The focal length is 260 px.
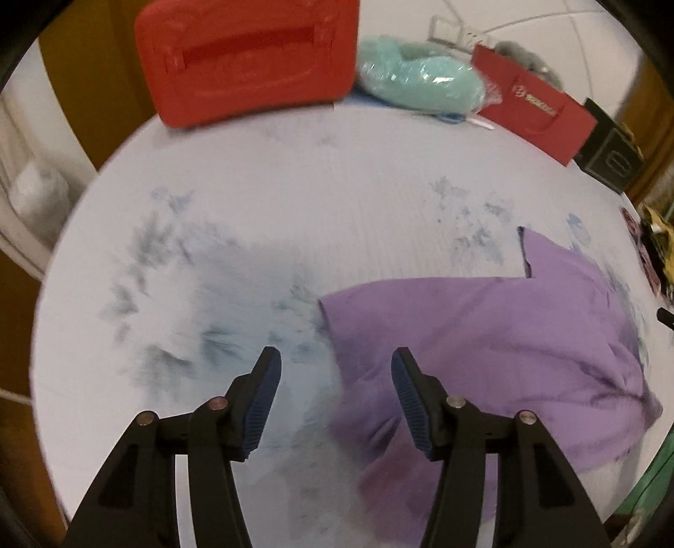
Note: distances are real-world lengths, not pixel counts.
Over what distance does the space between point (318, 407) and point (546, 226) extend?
34.7 centimetres

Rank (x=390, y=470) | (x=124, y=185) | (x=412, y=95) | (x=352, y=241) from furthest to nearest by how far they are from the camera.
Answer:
(x=412, y=95) → (x=124, y=185) → (x=352, y=241) → (x=390, y=470)

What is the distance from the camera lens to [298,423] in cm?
15.9

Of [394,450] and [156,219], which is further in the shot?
[156,219]

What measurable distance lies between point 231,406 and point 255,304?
0.406ft

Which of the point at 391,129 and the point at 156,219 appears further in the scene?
the point at 391,129

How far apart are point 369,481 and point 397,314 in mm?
128

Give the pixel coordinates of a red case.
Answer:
(249, 58)

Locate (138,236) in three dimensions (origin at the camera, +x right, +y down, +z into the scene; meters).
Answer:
(-0.211, -0.054, 0.217)

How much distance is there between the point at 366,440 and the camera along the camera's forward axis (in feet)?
0.509

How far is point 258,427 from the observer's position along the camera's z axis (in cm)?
8.2

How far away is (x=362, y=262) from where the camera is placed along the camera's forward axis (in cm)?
21.3

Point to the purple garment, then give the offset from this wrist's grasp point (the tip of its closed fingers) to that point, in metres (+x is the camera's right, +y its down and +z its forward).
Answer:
[484, 337], offset (0.125, 0.008, 0.057)

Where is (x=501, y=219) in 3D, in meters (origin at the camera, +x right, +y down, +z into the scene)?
(0.193, -0.078, 0.248)

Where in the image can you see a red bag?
[535,114]

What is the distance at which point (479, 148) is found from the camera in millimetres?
310

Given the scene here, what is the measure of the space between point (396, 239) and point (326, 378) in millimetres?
133

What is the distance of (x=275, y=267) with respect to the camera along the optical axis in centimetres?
20.8

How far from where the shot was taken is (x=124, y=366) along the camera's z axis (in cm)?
16.3

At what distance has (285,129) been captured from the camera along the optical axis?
29.4 centimetres

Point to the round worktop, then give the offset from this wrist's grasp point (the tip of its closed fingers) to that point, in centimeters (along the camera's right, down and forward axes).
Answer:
(295, 202), offset (-3.7, -11.6, 10.7)
